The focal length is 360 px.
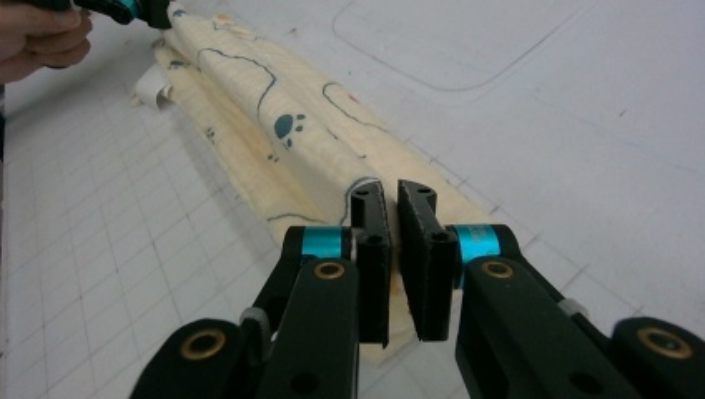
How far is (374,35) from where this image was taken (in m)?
0.244

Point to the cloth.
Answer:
(268, 108)

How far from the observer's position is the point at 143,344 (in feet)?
0.555

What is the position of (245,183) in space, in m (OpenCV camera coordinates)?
(-0.059, -0.008, 0.199)

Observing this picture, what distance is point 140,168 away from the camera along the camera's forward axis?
0.806 ft

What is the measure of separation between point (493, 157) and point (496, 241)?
0.327ft

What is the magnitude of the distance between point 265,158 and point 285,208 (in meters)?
0.036

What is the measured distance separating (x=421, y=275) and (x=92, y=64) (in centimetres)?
43.4

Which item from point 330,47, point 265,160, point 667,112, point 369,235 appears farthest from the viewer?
point 330,47

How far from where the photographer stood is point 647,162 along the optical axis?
0.472 feet

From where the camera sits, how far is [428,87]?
0.203 meters

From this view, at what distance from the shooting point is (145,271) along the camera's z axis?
0.636 ft

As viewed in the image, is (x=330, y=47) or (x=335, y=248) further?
(x=330, y=47)

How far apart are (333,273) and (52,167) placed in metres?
0.319

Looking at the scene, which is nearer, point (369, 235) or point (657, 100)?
point (369, 235)

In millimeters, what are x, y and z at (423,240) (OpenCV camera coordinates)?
(15, 9, 77)

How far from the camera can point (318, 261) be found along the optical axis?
0.227 ft

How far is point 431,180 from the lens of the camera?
160mm
